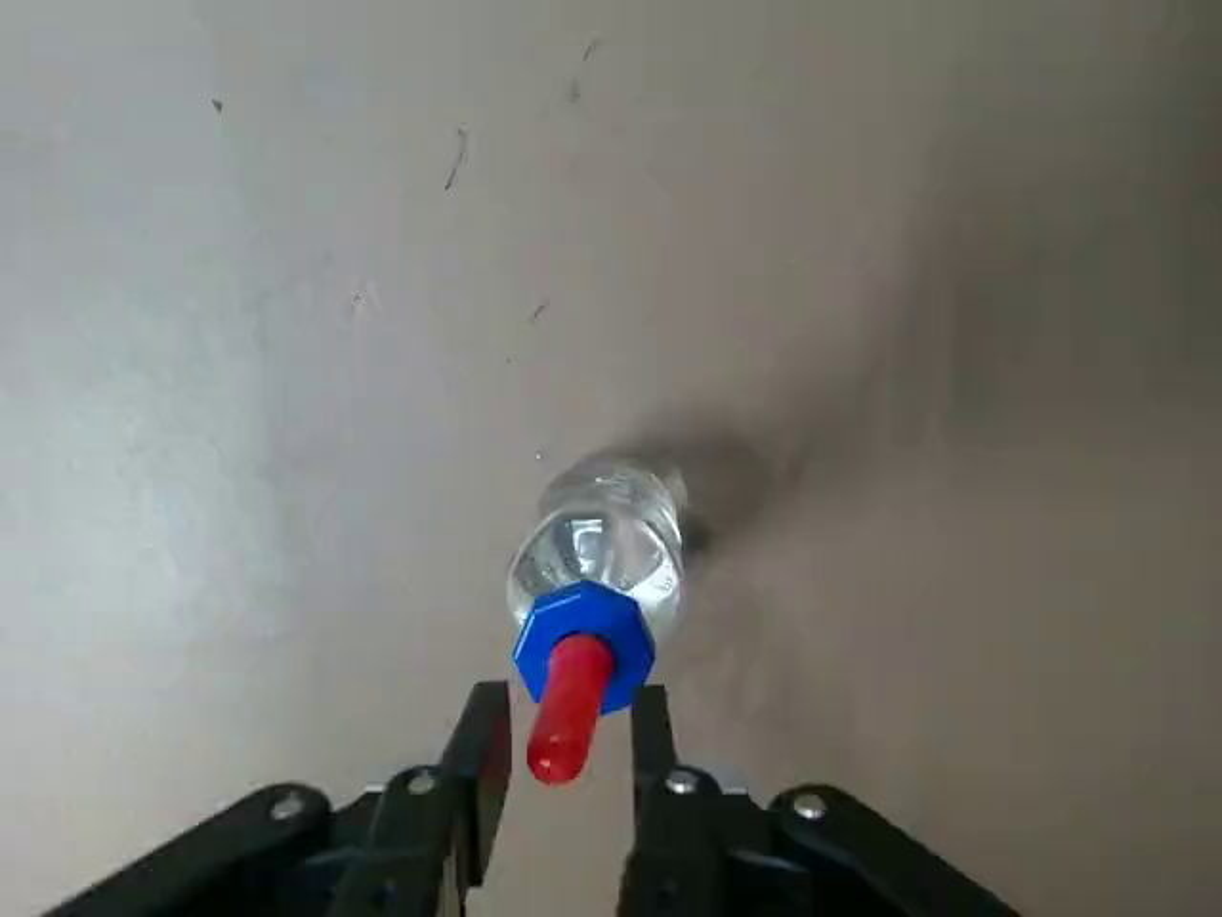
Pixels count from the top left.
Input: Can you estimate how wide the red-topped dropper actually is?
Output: 1.3 cm
